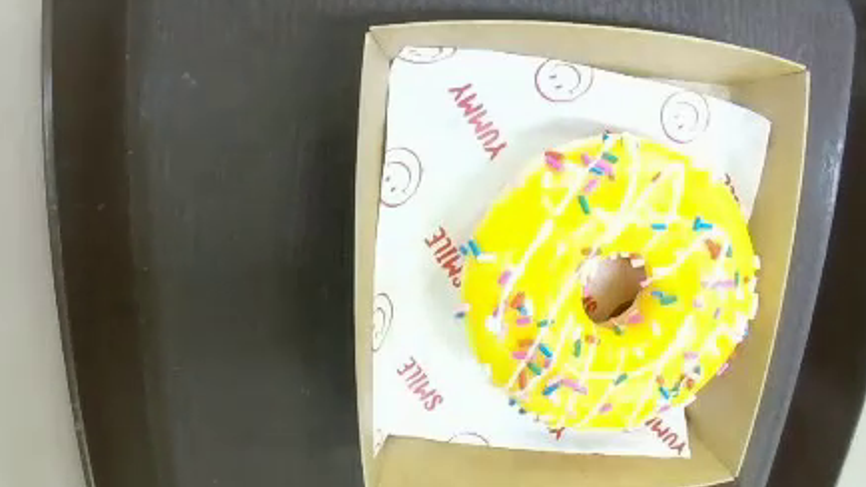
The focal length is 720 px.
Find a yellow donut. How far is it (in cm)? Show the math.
Pixel: (613, 194)
Edges: (532, 412), (684, 158)
Apparent size = √((684 - 532)² + (412 - 158)²) = 296 px
Real size ≈ 8.9 cm
Distance from the camera = focal length · real size / apparent size = 720 · 8.9 / 296 = 21.6 cm
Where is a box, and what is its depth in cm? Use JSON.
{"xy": [414, 474], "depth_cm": 24.1}
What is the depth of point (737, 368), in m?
0.238
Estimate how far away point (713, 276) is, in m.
0.206
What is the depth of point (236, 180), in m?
0.218
